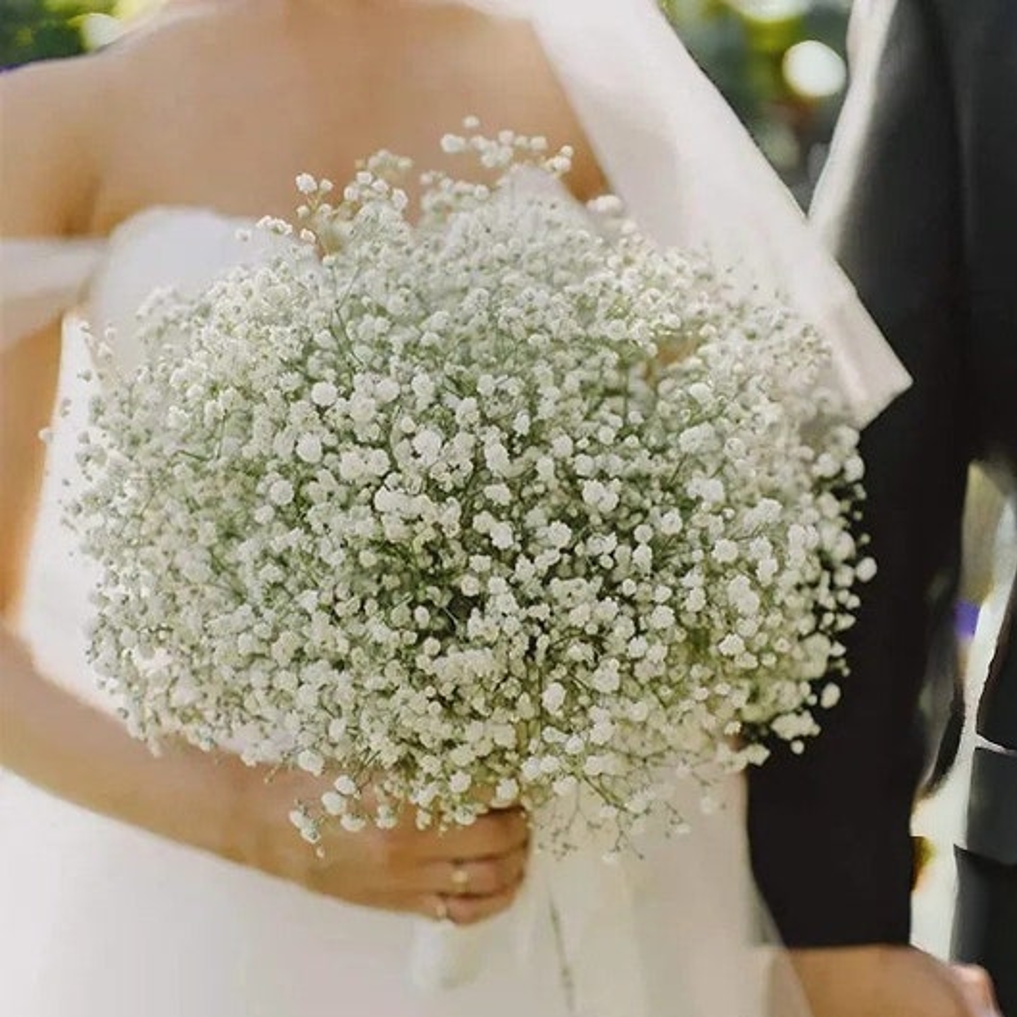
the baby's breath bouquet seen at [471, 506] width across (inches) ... 13.4
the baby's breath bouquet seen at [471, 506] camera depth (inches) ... 43.0
